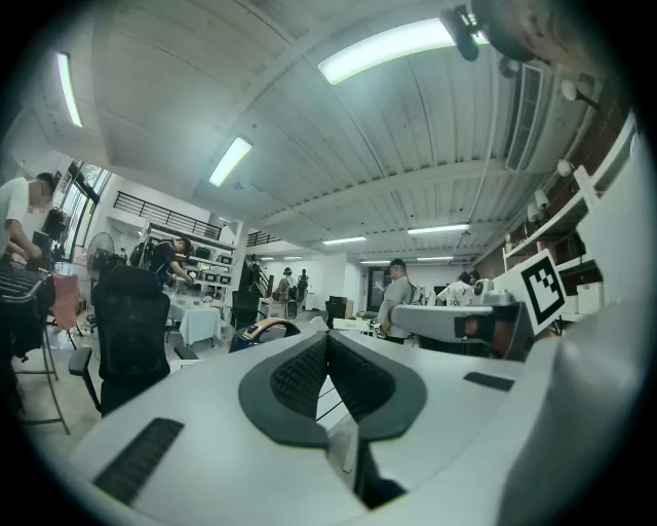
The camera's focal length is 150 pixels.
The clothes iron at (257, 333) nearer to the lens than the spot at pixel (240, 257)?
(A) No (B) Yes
(B)
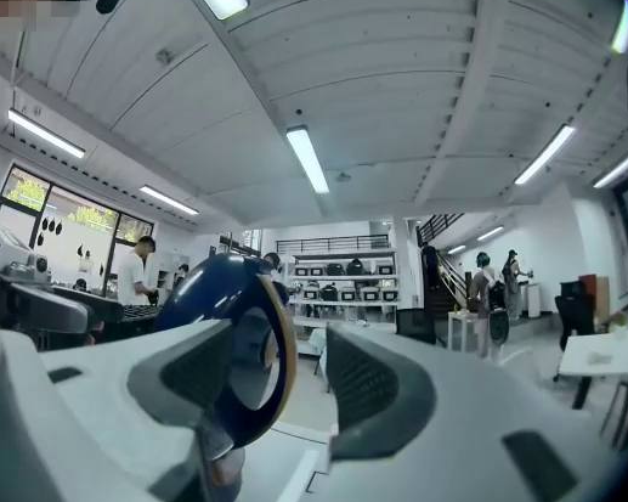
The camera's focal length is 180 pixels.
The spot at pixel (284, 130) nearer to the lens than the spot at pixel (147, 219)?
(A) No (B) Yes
(B)
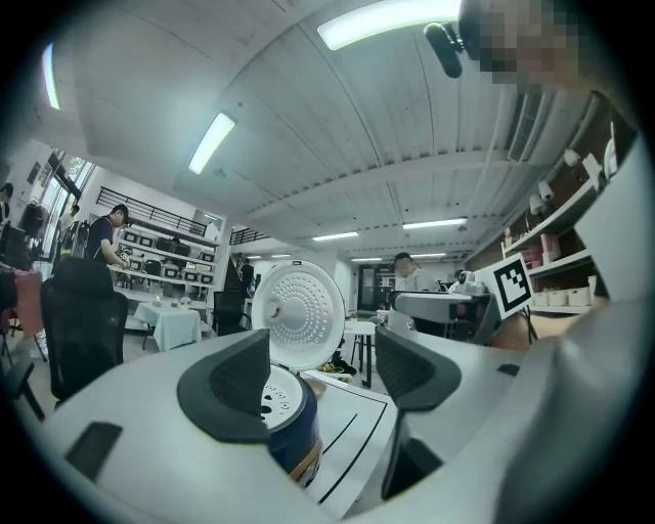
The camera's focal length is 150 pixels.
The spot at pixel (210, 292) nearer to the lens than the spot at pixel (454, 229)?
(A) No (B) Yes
(B)
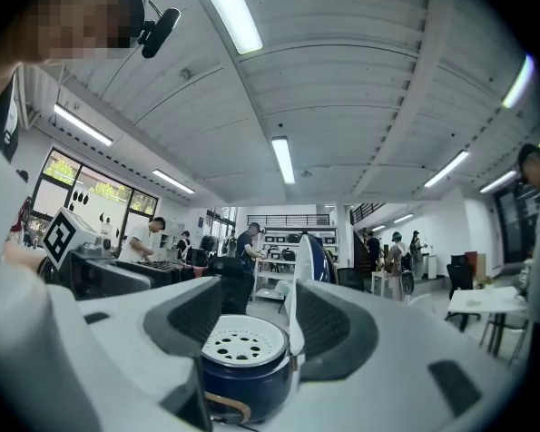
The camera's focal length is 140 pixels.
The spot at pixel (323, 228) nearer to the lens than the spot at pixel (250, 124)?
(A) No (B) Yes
(A)
